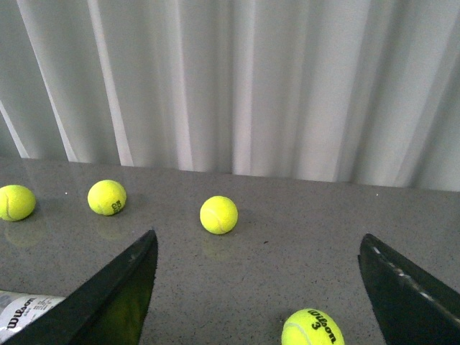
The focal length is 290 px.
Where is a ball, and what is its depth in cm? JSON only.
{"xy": [218, 212], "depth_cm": 50.0}
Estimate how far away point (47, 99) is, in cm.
69.2
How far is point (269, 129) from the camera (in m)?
0.662
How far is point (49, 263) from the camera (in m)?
0.462
